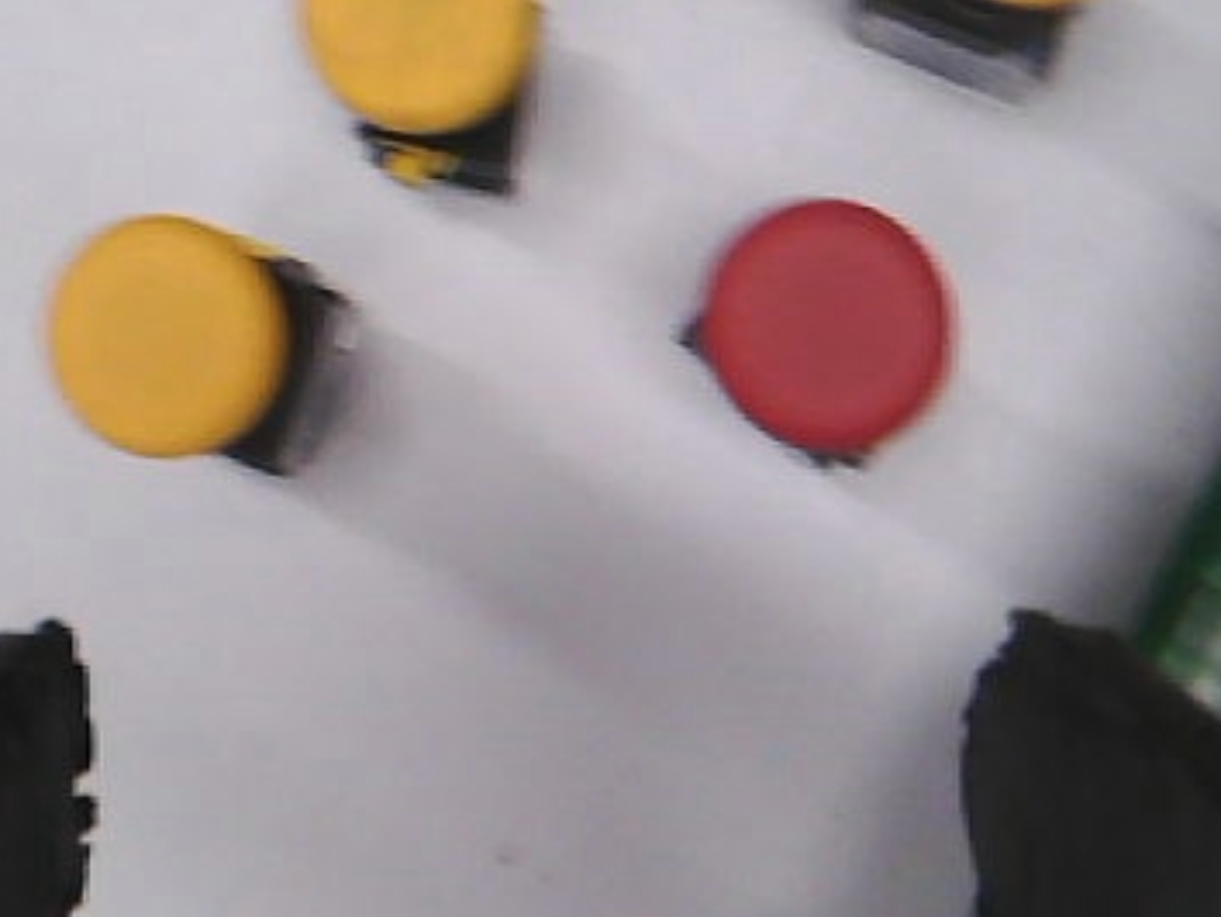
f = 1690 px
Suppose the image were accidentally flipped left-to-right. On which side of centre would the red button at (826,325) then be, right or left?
left

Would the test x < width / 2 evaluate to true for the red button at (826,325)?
no

